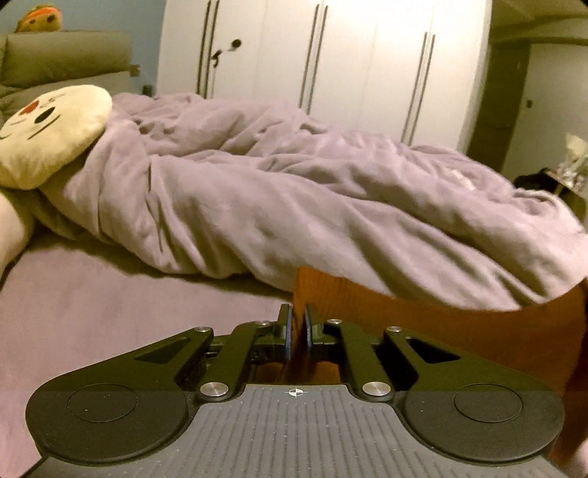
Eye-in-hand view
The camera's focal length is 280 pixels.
foreground pick, the point at (160, 329) vs the point at (219, 87): The point at (160, 329)
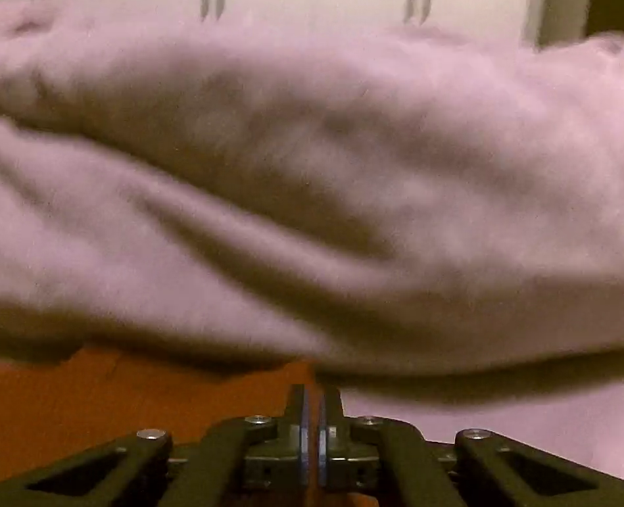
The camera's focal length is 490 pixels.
foreground pick, the point at (156, 264) vs the point at (11, 102): The point at (156, 264)
